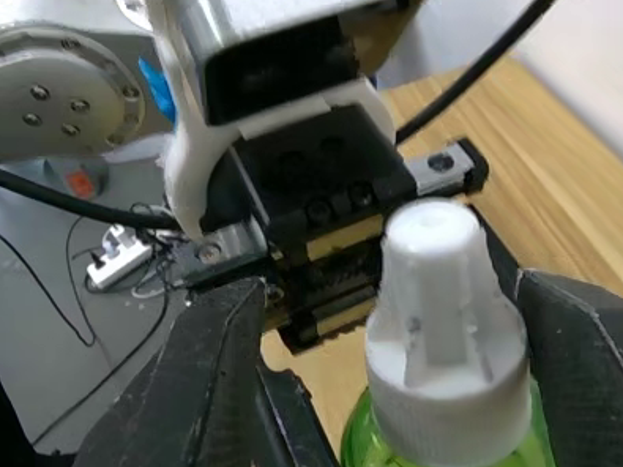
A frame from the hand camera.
Please tell me the depth of pixel 171,43 as seen from the camera. Roughly is fine.
In this image, the depth of pixel 171,43 is roughly 4 in.
How far does the camera sit from pixel 278,210? Roughly is fine.
The depth of pixel 278,210 is 5 in.
Please report the distance between the lens and pixel 46,76. Roughly is fine.
The camera sees pixel 46,76 at a depth of 8 in.
Identify the one closer to the camera: pixel 210,264 or pixel 455,256.
Comparing pixel 210,264 and pixel 455,256, the smaller distance from the camera belongs to pixel 455,256.
